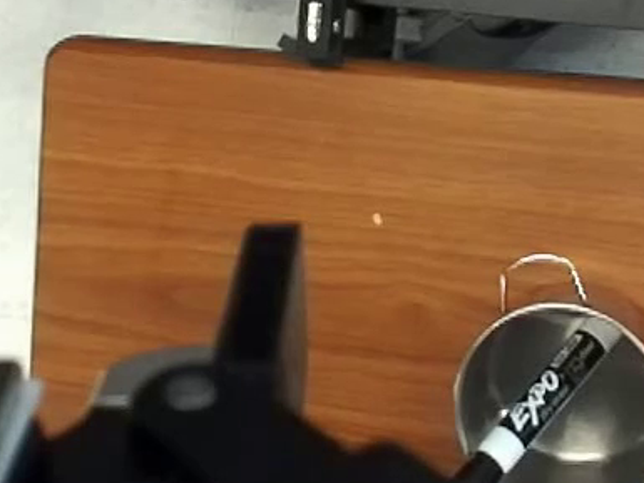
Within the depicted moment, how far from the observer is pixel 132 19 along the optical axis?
146.5cm

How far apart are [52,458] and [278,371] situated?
2.3 centimetres

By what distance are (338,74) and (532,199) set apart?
0.12m

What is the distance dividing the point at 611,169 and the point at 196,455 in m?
0.50

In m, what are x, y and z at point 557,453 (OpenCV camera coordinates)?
(0.117, 0.104, 0.611)

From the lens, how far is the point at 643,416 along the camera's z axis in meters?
0.59

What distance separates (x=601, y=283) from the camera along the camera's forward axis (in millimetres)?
597

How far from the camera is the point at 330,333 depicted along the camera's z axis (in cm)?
64.7

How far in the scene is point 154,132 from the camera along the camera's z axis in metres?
0.66

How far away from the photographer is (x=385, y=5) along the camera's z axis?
2.073ft

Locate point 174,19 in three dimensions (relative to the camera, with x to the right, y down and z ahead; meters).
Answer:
(-0.172, -0.262, 1.443)

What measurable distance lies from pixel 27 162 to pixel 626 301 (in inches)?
43.13

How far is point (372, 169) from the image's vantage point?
62.3 centimetres

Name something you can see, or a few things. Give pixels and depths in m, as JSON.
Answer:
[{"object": "cup", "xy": [614, 447], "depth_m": 0.600}]

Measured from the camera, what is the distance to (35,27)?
1518 millimetres
